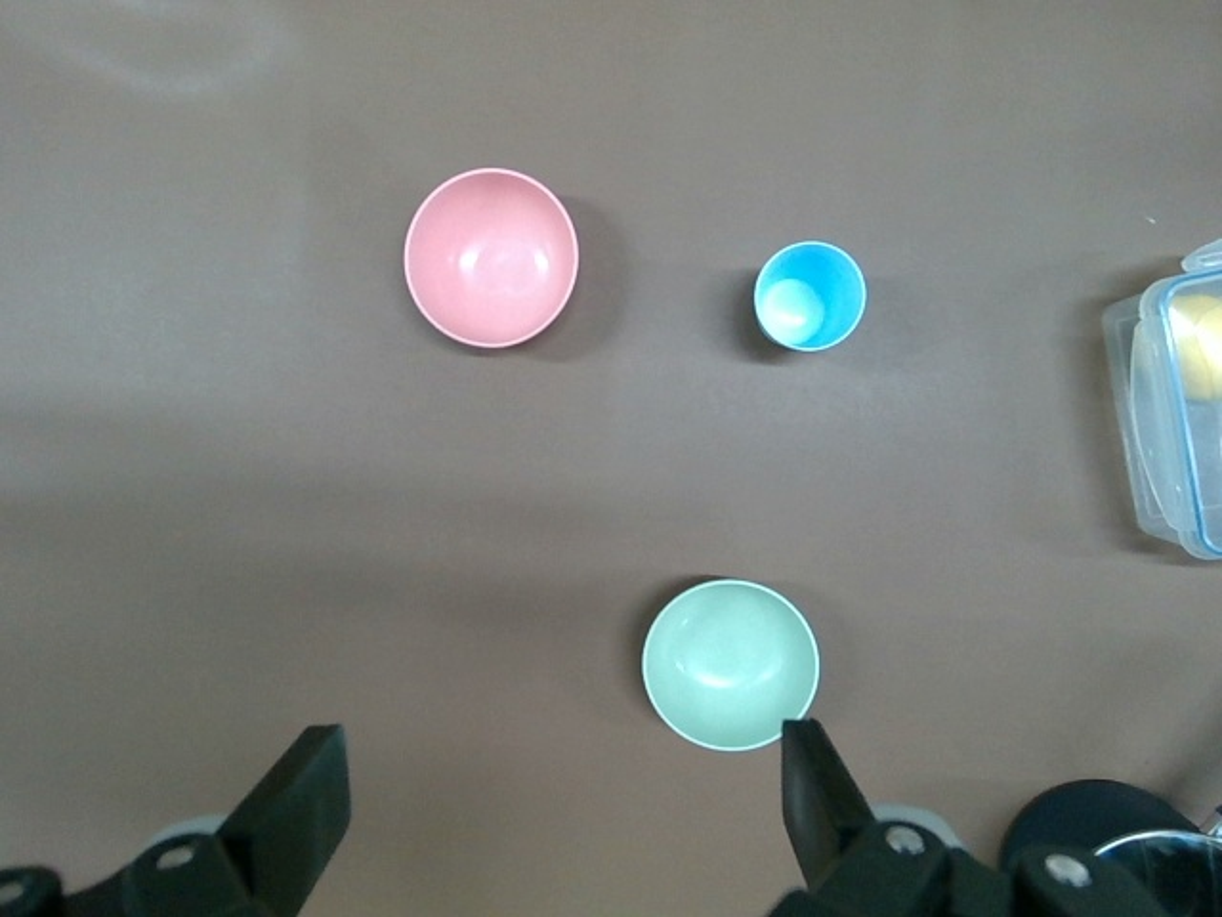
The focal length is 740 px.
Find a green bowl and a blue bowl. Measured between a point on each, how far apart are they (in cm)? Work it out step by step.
Green bowl: at (732, 650), depth ≈ 61.5 cm
Blue bowl: at (808, 287), depth ≈ 59.4 cm
Gap across the image ≈ 30.3 cm
Depth gap = 61.5 - 59.4 = 2.1 cm
Distance = √(gap across the image² + depth gap²) = √(30.3² + 2.1²) = 30.4 cm
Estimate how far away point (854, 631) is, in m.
0.615
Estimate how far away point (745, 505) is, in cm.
61.6
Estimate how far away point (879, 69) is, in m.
0.586
